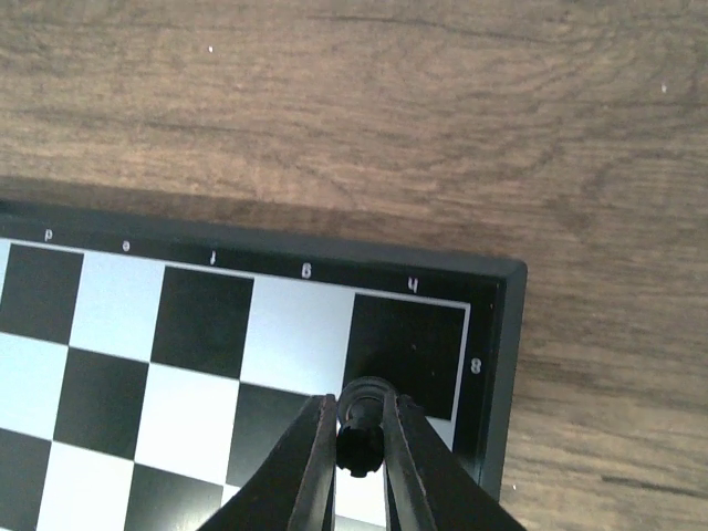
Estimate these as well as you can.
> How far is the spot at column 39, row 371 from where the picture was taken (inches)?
5.7
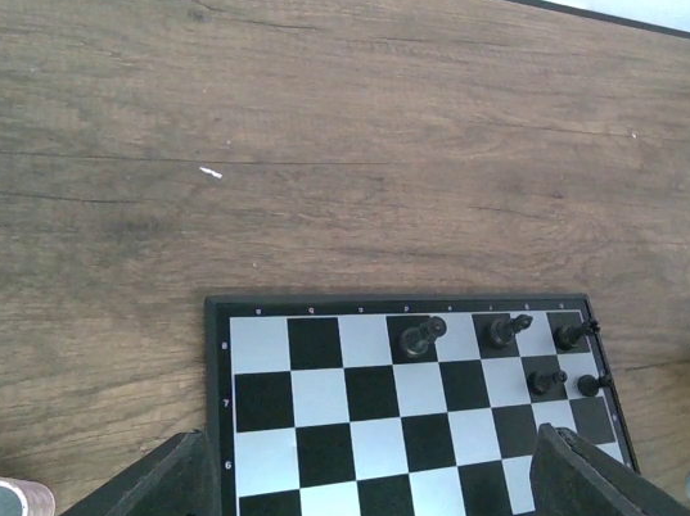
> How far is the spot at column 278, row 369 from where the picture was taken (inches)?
11.3
